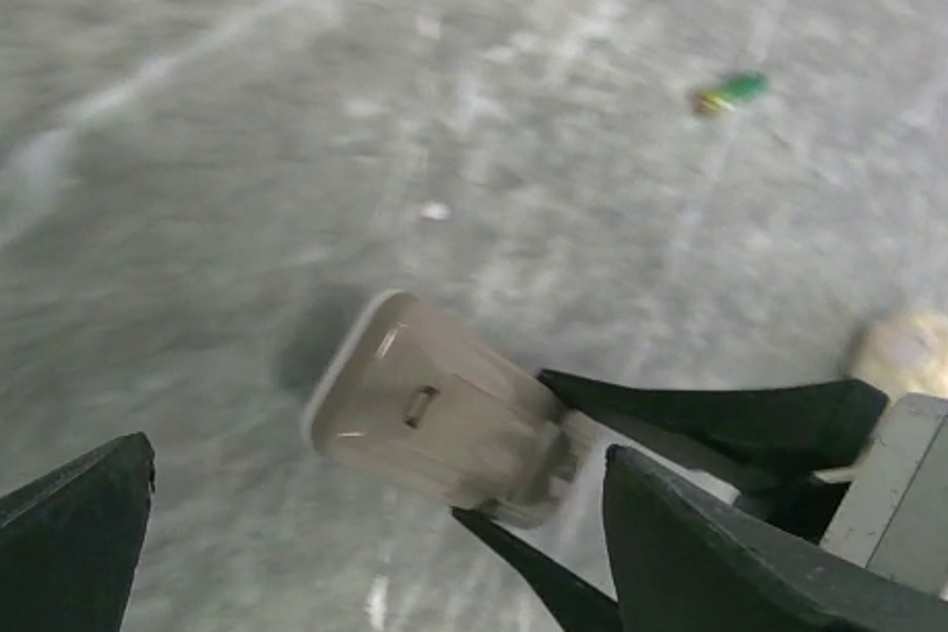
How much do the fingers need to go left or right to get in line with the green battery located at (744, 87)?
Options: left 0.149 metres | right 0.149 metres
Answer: right 0.149 metres
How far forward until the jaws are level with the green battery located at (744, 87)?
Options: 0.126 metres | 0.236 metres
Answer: 0.236 metres
